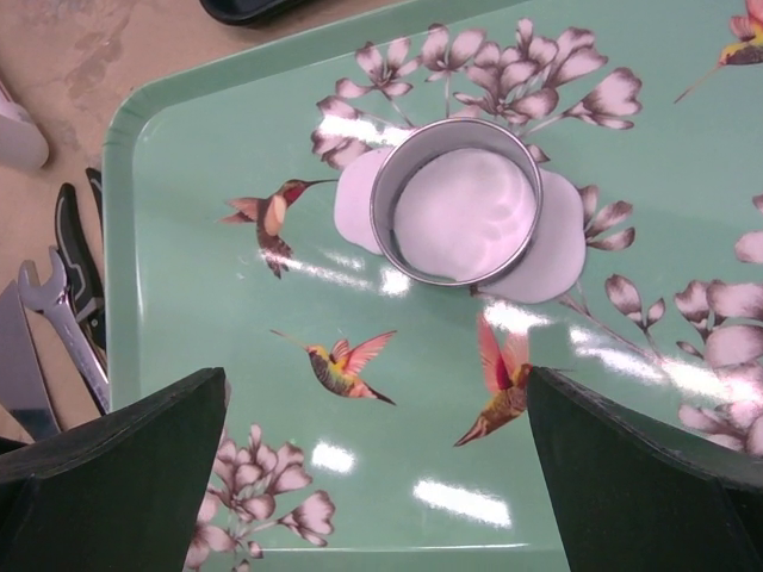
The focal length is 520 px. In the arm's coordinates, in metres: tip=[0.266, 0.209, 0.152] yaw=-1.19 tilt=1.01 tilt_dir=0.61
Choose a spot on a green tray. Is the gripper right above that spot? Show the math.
Green tray: at (719, 190)
Going straight down, the gripper lands at: (461, 381)
Offset right in the image ≈ 0.127 m
Offset up in the image ≈ 0.090 m
Image right, in the arm's axes = (cos(yaw), sin(yaw)) = (cos(-1.19), sin(-1.19)) = (0.372, -0.928)
Image up, in the arm's axes = (-sin(yaw), cos(yaw)) = (0.928, 0.372)
Move = offset right × image right + offset up × image up = 0.127 × (0.372, -0.928) + 0.090 × (0.928, 0.372) = (0.131, -0.084) m
Goal = tip + move = (0.266, 0.209) + (0.131, -0.084) = (0.397, 0.125) m
Length of the move = √(0.131² + (-0.084)²) = 0.156 m
Lined up (within 0.02 m)? 0.156 ≥ 0.02, so no
